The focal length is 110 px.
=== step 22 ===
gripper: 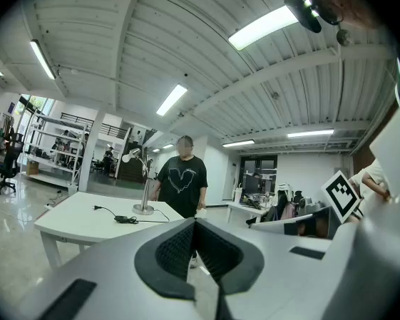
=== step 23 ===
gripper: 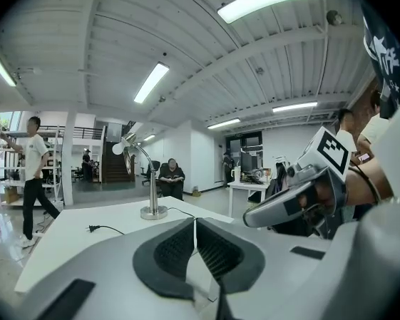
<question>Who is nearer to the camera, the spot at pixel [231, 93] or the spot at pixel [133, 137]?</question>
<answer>spot at pixel [133, 137]</answer>
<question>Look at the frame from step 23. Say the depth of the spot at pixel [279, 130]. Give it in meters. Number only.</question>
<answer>3.76</answer>
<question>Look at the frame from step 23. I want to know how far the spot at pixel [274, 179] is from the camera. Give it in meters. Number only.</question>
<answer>1.54</answer>
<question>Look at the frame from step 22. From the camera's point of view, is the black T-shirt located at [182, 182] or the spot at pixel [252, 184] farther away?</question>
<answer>spot at pixel [252, 184]</answer>
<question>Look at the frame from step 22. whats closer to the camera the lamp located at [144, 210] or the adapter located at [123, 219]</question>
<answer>adapter</answer>
